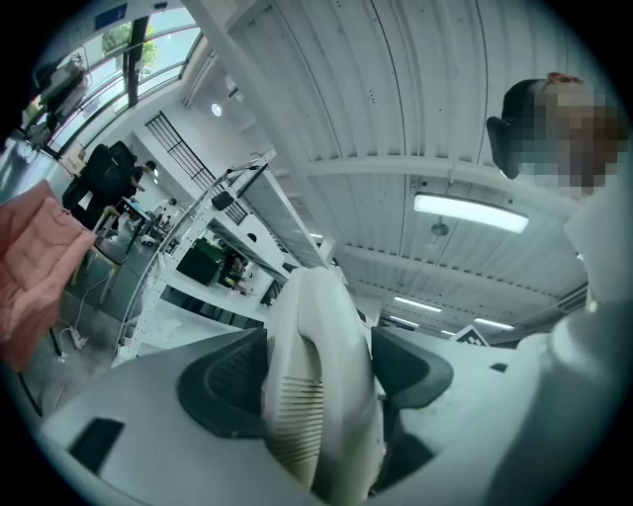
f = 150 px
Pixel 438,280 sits 2695 mm from the camera.
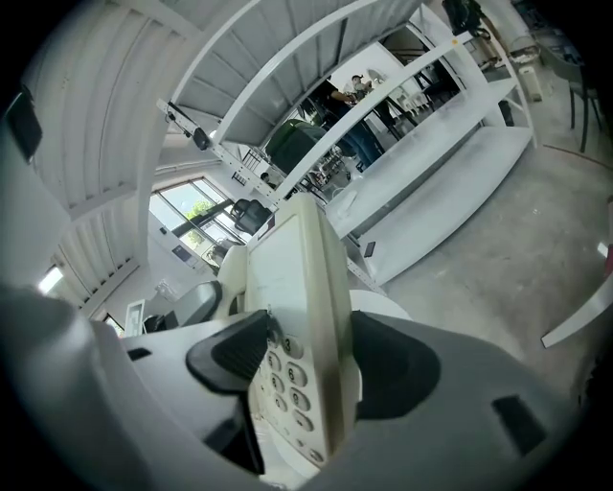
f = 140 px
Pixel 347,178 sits 2849 mm from the camera.
